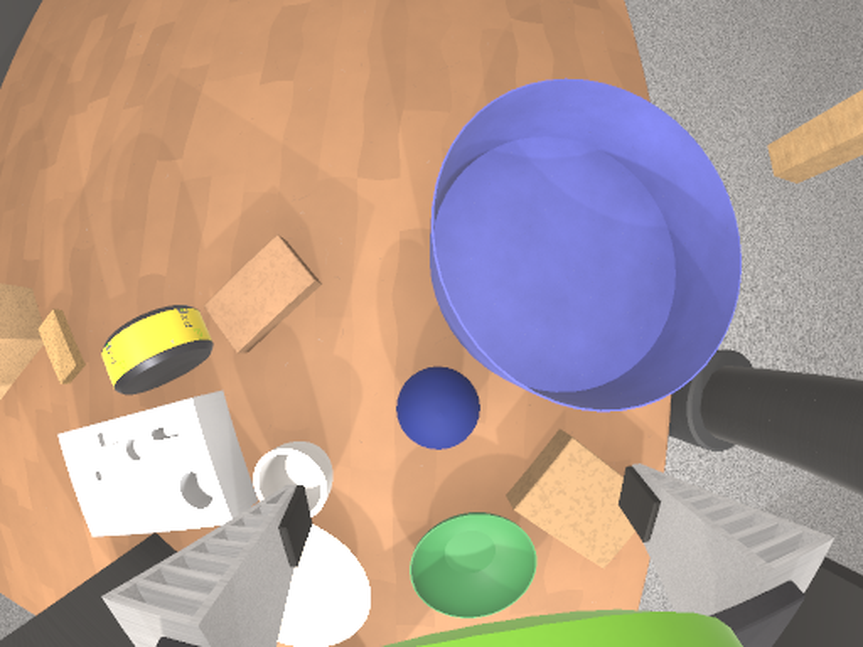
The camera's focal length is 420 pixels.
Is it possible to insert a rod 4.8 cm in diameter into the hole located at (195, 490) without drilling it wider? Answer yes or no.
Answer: no
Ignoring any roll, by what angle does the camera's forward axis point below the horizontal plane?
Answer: ~87 deg
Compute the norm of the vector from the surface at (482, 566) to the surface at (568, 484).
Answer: ~10.4 cm
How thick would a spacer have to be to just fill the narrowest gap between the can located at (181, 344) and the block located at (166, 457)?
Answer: ~1.4 cm
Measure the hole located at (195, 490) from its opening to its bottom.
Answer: ~2.6 cm
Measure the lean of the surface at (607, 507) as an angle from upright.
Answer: ~90 deg
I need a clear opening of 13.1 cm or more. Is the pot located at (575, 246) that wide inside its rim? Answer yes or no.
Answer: yes
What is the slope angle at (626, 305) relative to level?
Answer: ~0 deg
